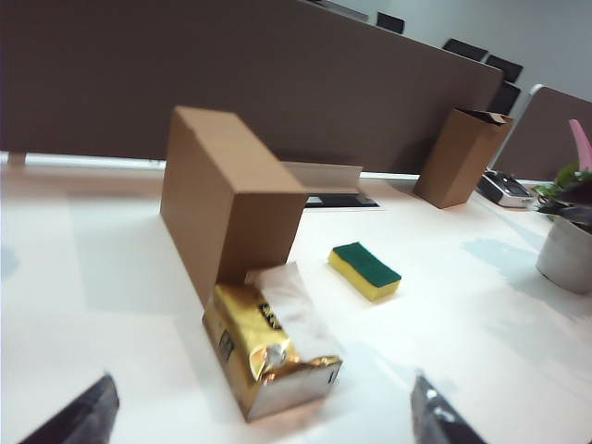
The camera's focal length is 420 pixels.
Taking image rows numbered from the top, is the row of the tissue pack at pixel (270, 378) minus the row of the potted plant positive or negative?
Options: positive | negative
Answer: positive
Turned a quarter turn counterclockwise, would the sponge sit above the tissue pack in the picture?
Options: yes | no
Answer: yes
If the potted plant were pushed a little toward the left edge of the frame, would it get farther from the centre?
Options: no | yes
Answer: no
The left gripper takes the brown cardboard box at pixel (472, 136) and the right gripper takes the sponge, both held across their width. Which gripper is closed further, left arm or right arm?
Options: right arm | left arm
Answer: right arm
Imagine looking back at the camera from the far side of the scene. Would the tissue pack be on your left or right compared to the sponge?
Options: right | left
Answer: right
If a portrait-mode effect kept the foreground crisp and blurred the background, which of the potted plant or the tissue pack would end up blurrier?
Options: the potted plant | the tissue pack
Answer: the potted plant
